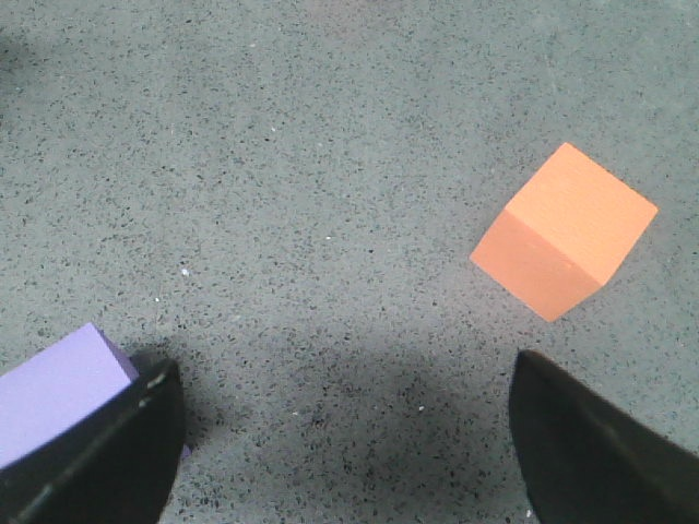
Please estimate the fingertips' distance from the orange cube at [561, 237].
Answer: around 188 millimeters
